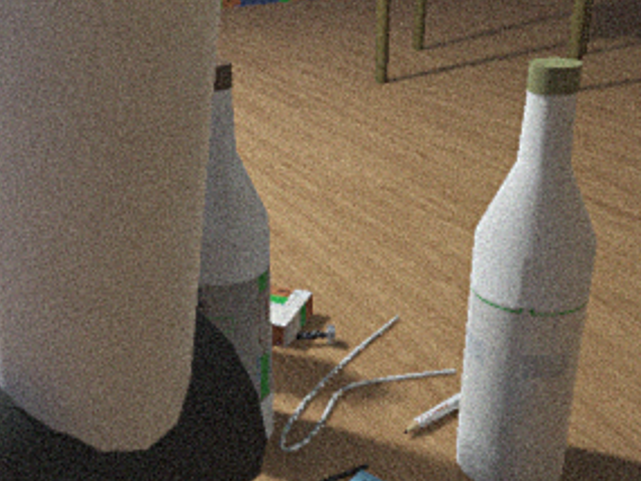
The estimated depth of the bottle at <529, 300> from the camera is 21.7 in.
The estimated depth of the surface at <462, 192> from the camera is 47.0 in.
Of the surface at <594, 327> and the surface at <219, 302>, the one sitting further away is the surface at <594, 327>.
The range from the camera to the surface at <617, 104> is 64.0 in.
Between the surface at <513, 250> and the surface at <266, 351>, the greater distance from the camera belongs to the surface at <266, 351>.
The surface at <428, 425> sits 26.9 in from the camera.
